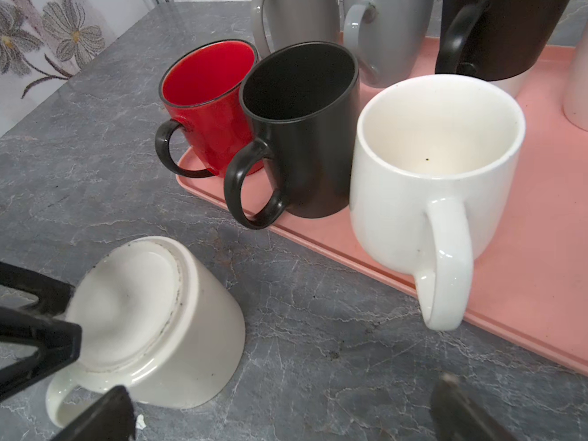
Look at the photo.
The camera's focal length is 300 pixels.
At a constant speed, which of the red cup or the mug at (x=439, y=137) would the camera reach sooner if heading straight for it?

the mug

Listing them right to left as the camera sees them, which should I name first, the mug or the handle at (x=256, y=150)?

the mug

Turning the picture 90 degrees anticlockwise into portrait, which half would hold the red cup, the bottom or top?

bottom

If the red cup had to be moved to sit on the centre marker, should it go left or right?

right

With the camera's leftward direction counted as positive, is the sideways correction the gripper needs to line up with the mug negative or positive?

negative

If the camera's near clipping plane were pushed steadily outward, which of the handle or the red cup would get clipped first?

the handle

